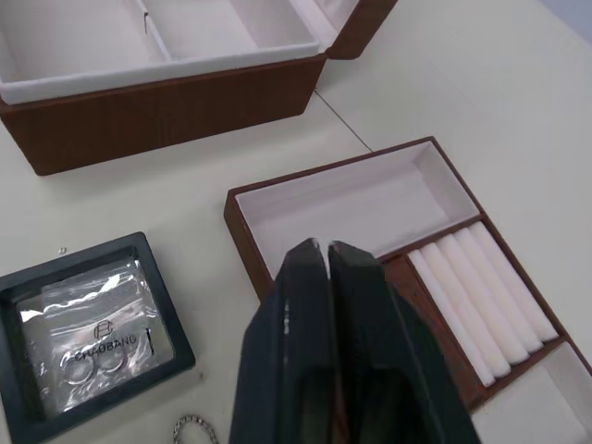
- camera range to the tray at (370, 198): 24.8 cm
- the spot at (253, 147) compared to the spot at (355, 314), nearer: The spot at (355, 314)
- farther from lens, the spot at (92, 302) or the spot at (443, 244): The spot at (443, 244)
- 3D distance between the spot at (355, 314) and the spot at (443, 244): 17.7 cm
